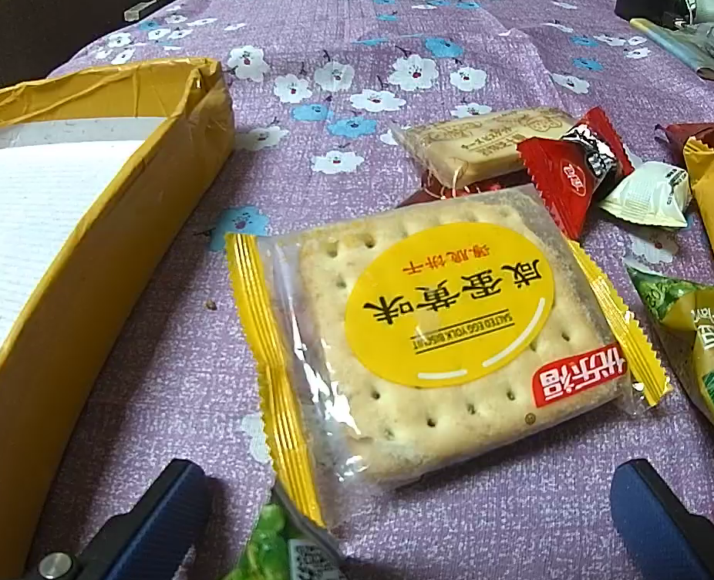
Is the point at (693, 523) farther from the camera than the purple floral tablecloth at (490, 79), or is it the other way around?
purple floral tablecloth at (490, 79)
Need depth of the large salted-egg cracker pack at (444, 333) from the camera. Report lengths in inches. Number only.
4.3
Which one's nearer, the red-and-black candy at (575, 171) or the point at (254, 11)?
red-and-black candy at (575, 171)
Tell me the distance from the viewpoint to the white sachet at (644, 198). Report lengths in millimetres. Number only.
148
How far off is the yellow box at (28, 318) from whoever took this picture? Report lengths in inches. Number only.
3.8
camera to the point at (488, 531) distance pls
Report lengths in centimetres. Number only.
9.7
